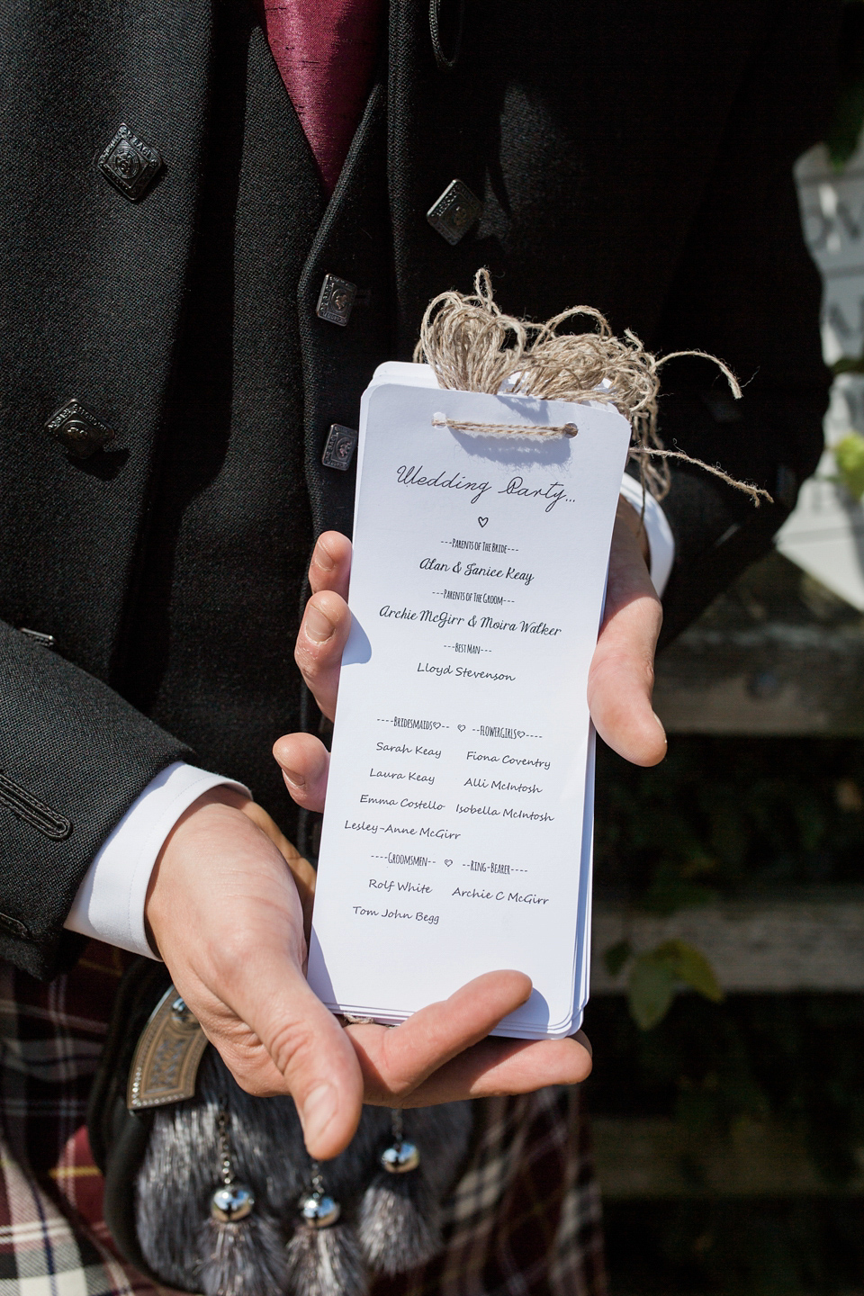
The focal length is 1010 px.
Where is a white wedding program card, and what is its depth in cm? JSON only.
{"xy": [463, 706], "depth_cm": 33.9}
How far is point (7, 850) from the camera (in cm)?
35.9
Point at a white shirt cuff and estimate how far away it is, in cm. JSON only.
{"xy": [136, 859], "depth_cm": 35.7}
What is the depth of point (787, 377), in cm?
49.2
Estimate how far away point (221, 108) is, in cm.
37.1
